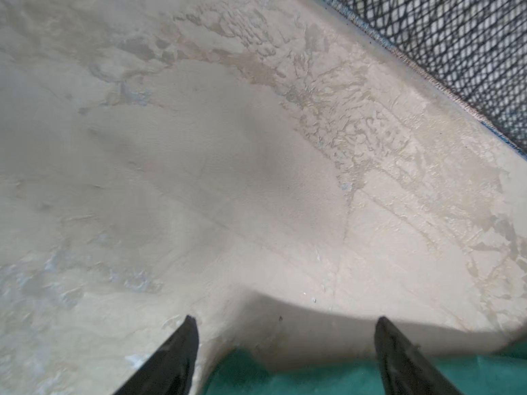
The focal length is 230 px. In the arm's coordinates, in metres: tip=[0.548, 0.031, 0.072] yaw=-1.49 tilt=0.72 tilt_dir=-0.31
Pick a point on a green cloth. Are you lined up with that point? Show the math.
Green cloth: at (501, 381)
Where the gripper would land if lowered straight down: (258, 300)
Offset right in the picture ~ 0.189 m
Offset up in the picture ~ -0.066 m
Picture right, in the arm's axes = (cos(yaw), sin(yaw)) = (cos(-1.49), sin(-1.49)) = (0.081, -0.997)
Picture up, in the arm's axes = (-sin(yaw), cos(yaw)) = (0.997, 0.081)
Move = offset right * picture right + offset up * picture up = 0.189 * (0.081, -0.997) + (-0.066) * (0.997, 0.081) = (-0.050, -0.194) m
Goal = tip + move = (0.548, 0.031) + (-0.050, -0.194) = (0.498, -0.163) m
Length of the move = sqrt((-0.050)**2 + (-0.194)**2) = 0.200 m
Lined up (within 0.02 m)? 0.200 >= 0.02, so no
